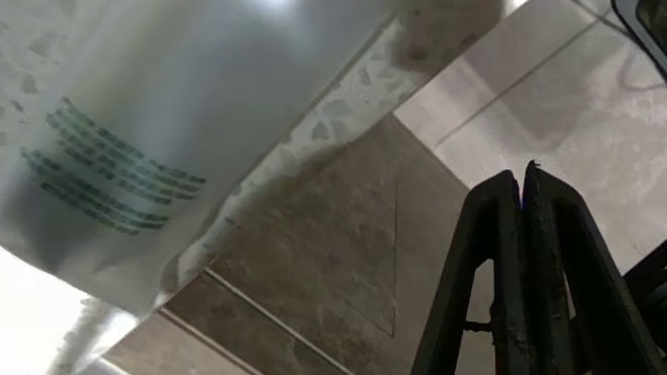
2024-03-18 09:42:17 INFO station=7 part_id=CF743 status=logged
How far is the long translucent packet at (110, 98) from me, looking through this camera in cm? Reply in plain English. Roughly 12.4cm.
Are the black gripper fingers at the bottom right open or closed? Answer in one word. Closed
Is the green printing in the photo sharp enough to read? No, it's too blurry
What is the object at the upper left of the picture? It is a translucent plastic packet with lines of green printing on it.
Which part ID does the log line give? CF743
